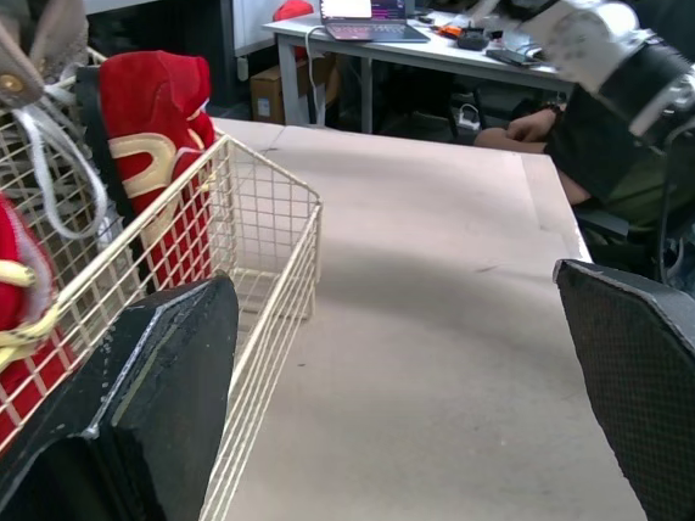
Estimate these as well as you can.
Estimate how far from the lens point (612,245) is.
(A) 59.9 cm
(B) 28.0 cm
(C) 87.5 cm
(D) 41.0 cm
C

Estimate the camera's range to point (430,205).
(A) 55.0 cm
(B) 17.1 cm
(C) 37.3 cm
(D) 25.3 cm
A

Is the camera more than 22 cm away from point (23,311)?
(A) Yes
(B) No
B

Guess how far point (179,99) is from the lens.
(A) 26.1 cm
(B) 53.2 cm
A

